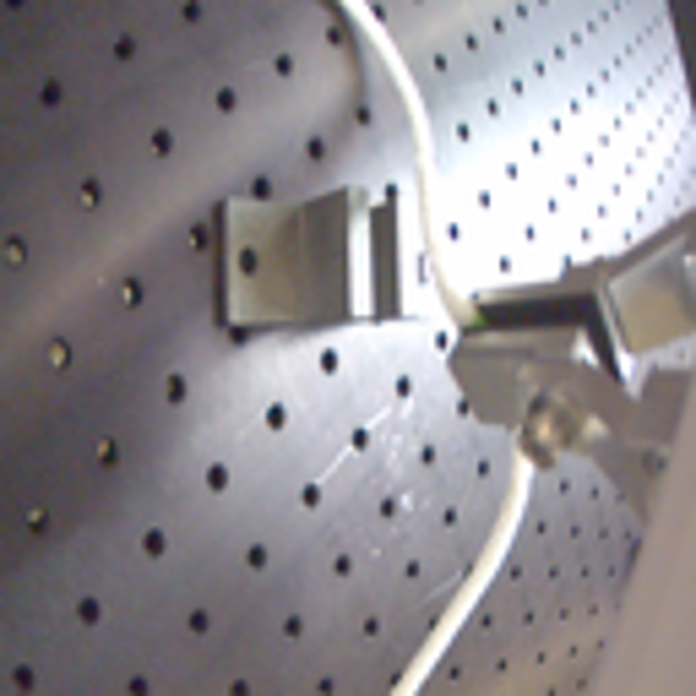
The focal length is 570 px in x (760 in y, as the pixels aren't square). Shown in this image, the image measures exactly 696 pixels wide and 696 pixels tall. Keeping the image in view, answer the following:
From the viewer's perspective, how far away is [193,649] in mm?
161

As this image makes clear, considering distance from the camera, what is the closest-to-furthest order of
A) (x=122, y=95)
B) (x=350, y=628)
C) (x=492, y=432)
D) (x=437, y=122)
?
(x=122, y=95)
(x=350, y=628)
(x=437, y=122)
(x=492, y=432)

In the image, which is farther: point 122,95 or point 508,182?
point 508,182

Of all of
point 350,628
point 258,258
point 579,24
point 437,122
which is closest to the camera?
point 258,258

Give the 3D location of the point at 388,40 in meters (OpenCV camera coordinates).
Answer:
(0.014, -0.090, 0.207)

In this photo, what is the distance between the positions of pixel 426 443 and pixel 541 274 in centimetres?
9.6

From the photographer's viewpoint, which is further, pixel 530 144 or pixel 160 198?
pixel 530 144

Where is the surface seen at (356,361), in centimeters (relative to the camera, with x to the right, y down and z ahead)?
(0.1, 0.2, 19.8)

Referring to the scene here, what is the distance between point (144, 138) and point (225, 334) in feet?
0.164

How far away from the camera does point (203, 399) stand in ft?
0.540

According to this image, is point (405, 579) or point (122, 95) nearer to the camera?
point (122, 95)

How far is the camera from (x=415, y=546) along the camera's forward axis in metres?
0.216

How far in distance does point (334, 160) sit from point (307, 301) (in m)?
0.041

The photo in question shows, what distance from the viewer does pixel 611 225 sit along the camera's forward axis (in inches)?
12.34

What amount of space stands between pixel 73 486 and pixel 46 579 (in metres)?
0.021

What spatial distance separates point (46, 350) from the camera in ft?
0.448

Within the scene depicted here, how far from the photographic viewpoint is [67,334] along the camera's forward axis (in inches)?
5.51

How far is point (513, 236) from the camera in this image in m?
0.253

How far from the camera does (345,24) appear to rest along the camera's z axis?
0.640 feet

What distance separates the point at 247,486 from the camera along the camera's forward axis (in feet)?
0.568

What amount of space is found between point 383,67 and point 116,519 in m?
0.151

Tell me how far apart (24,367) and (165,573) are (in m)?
0.060

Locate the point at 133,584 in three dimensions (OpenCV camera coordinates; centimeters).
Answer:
(-6.3, 5.0, 15.0)
